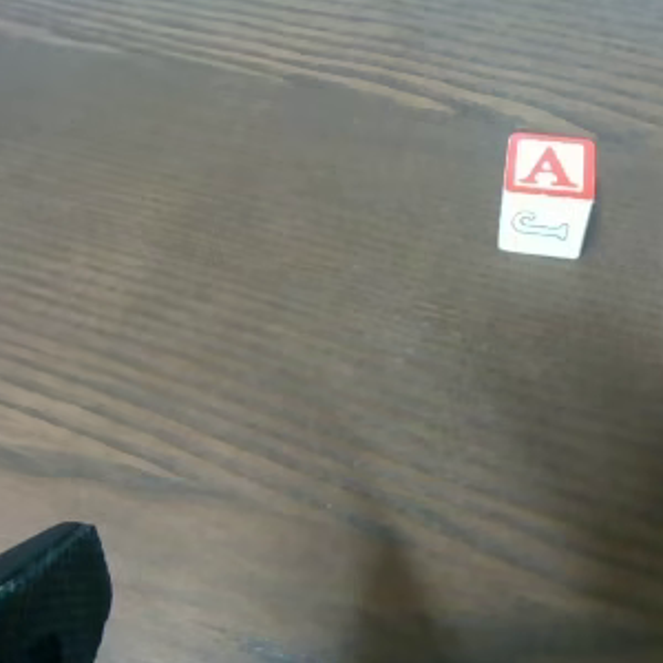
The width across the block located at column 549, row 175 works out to 2.9 cm.
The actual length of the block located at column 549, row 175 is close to 4.2 cm.
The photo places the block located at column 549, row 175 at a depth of 24.0 cm.
